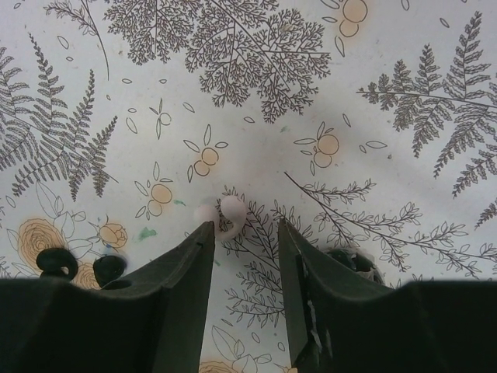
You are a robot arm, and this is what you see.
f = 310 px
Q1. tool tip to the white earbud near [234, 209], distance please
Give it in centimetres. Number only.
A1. 1.6

